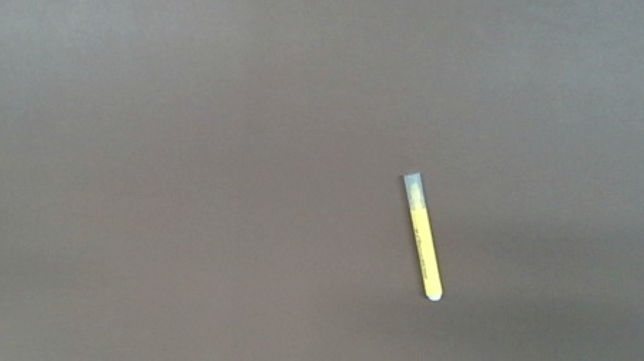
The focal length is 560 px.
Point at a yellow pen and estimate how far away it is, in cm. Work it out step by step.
Location: (425, 241)
Opposite edges: (411, 174), (435, 299)
Span in the image = sqrt((435 - 411)^2 + (299 - 174)^2) = 127 px
Physical span: about 13.2 cm
Distance from the camera = focal length * physical span / span in the image = 560 * 13.2 / 127 = 58.2 cm
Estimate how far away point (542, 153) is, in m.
0.526
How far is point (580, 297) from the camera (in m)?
0.550
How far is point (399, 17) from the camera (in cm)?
51.4
